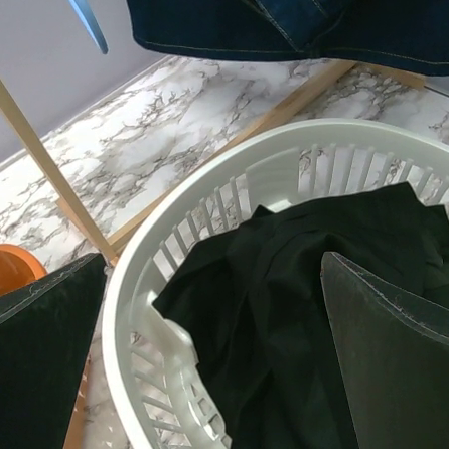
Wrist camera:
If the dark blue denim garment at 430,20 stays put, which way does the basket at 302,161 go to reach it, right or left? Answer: right
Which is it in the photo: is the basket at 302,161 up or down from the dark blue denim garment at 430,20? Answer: down
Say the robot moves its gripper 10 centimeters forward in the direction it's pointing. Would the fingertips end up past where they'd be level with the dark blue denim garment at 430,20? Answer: no
